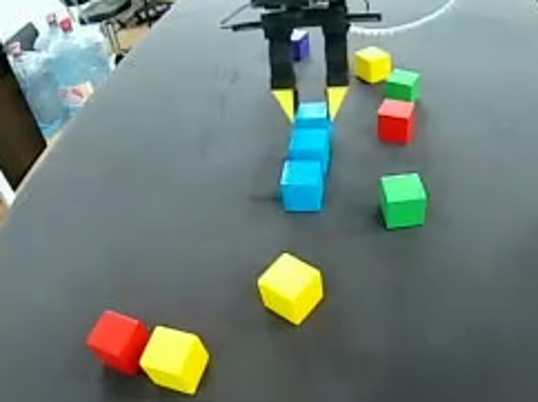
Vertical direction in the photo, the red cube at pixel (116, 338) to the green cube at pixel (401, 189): up.
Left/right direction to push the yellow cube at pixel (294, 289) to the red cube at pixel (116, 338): left.
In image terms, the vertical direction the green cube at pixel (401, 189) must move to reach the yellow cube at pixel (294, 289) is down.
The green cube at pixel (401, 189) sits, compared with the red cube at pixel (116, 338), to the right in the photo.
